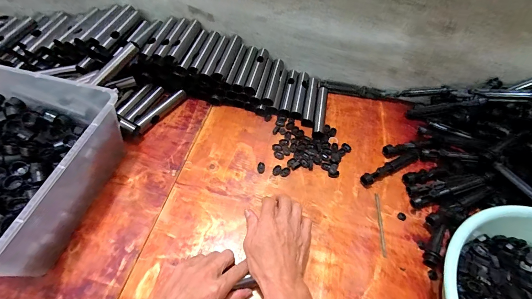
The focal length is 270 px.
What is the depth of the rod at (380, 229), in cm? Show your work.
Opposite edges: (376, 193), (384, 257)
Physical size ≈ 11.6 cm
Size in the image = √((384 - 376)² + (257 - 193)²) = 64 px
Distance from the camera = focal length × physical size / size in the image = 270 × 11.6 / 64 = 48.9 cm
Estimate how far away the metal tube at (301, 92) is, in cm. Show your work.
Opposite edges: (305, 72), (295, 118)
Physical size ≈ 11.3 cm
Size in the image = √((305 - 295)² + (118 - 72)²) = 47 px
Distance from the camera = focal length × physical size / size in the image = 270 × 11.3 / 47 = 64.9 cm
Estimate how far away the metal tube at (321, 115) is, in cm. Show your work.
Opposite edges: (323, 86), (317, 137)
Physical size ≈ 11.7 cm
Size in the image = √((323 - 317)² + (137 - 86)²) = 51 px
Distance from the camera = focal length × physical size / size in the image = 270 × 11.7 / 51 = 61.9 cm
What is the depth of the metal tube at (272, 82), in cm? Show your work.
Opposite edges: (279, 59), (266, 105)
Physical size ≈ 11.3 cm
Size in the image = √((279 - 266)² + (105 - 59)²) = 48 px
Distance from the camera = focal length × physical size / size in the image = 270 × 11.3 / 48 = 63.6 cm
